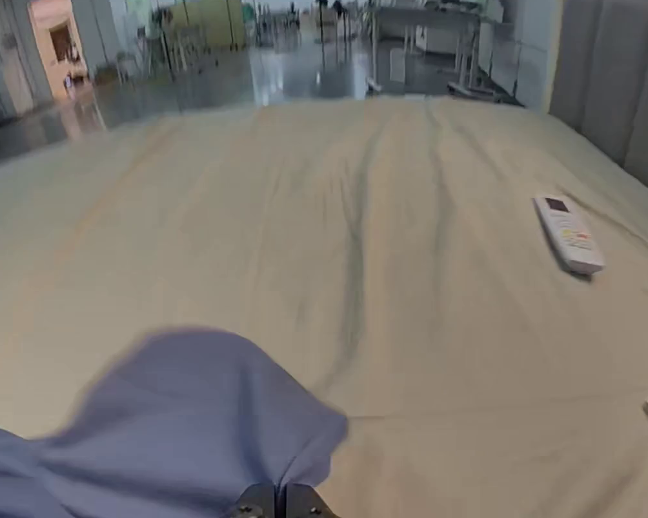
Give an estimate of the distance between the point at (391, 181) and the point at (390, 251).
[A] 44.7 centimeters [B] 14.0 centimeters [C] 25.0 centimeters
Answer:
[B] 14.0 centimeters
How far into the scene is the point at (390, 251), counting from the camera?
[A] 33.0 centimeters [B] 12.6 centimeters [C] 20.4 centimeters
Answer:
[A] 33.0 centimeters
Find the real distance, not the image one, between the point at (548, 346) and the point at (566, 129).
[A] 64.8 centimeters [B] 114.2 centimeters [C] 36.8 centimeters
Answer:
[A] 64.8 centimeters
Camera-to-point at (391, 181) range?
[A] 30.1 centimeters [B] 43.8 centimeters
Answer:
[B] 43.8 centimeters
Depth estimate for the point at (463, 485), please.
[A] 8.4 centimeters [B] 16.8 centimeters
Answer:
[B] 16.8 centimeters
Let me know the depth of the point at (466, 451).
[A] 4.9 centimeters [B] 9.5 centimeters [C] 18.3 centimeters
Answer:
[C] 18.3 centimeters
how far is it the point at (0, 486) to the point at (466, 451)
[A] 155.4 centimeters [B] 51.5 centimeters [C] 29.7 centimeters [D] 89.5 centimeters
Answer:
[C] 29.7 centimeters
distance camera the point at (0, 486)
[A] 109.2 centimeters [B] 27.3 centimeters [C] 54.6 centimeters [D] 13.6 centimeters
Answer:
[D] 13.6 centimeters
